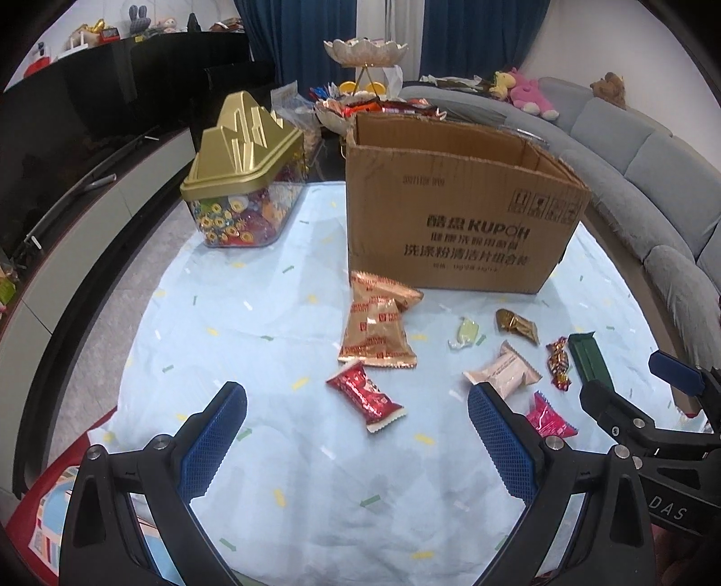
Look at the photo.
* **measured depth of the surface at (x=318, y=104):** 19 inches
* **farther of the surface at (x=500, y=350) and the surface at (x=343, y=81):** the surface at (x=343, y=81)
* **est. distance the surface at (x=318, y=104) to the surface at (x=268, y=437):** 24 inches
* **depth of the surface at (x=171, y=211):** 49 inches
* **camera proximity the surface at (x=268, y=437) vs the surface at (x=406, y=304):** the surface at (x=268, y=437)
